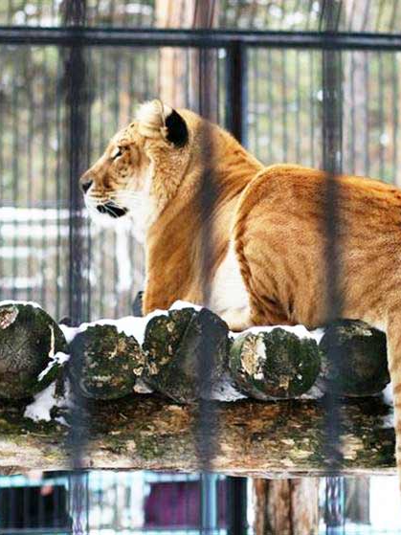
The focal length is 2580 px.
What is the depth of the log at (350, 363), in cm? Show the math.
Edge pixels: (354, 320), (354, 397)
Actual size ≈ 16.1 cm
Size in the image = 397 − 320 = 77 px
Depth = focal length × actual size / size in the image = 2580 × 16.1 / 77 = 539.5 cm
